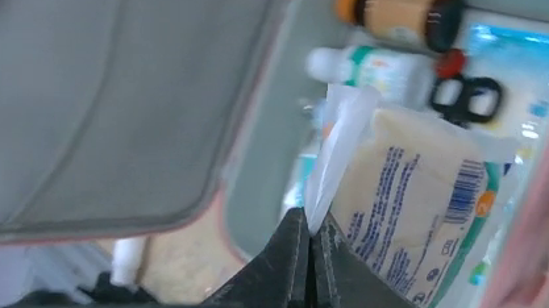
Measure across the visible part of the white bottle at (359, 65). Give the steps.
Actual span: about 10.5 cm
Edge pixels: (310, 53), (432, 85)
Span in the image = sqrt((432 - 310)^2 + (85 - 53)^2) = 126 px
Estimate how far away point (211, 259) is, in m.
0.53
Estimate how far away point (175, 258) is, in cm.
56.5
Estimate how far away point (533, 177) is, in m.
0.28
